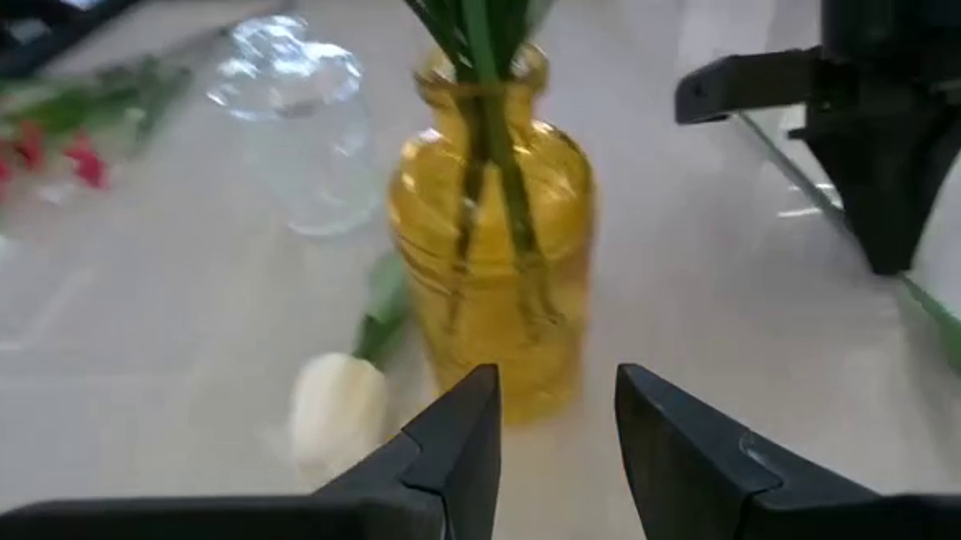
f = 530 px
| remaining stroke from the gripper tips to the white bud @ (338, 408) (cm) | 6.7 |
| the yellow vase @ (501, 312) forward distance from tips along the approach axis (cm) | 5.8 |
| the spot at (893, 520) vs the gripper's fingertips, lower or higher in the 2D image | lower |
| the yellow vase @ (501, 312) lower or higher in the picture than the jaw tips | higher |
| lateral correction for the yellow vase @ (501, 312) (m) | left: 0.013 |
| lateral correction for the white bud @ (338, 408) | left |
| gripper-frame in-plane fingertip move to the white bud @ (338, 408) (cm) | left: 7.2 and down: 4.6 |
